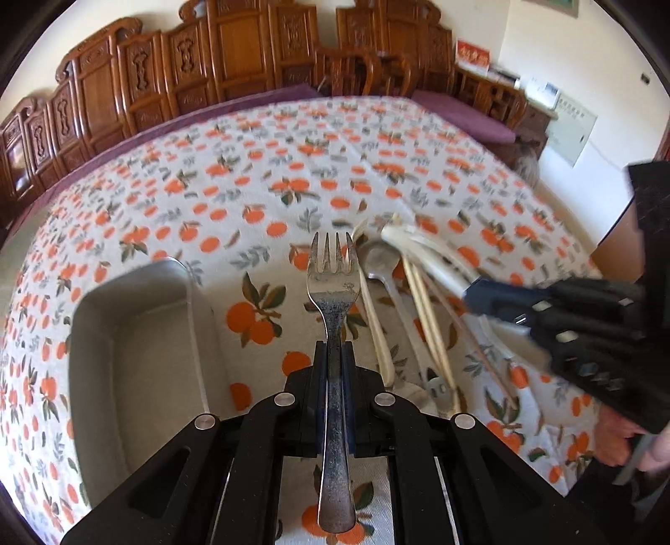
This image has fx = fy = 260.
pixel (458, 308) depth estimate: 208 millimetres.
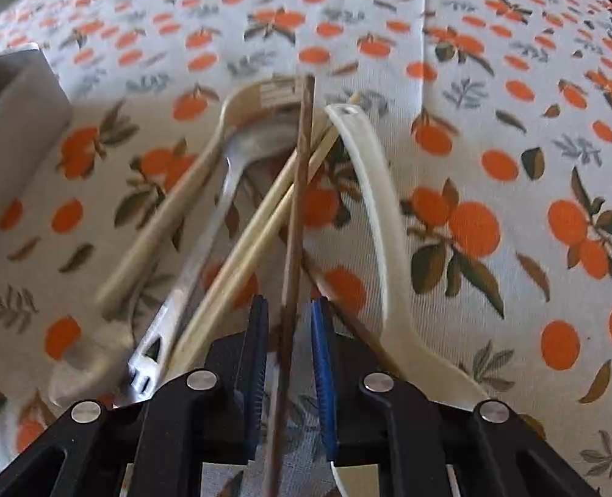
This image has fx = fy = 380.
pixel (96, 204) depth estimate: 170 millimetres.
